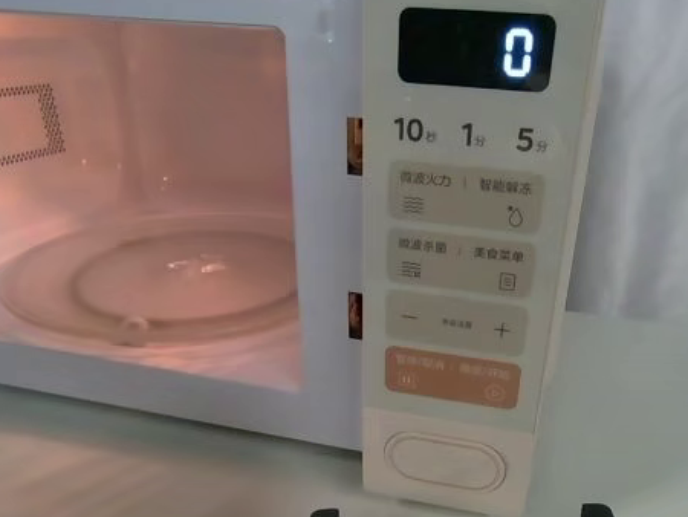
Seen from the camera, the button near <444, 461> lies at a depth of 0.28 m.
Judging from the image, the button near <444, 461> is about 0.06 m long.
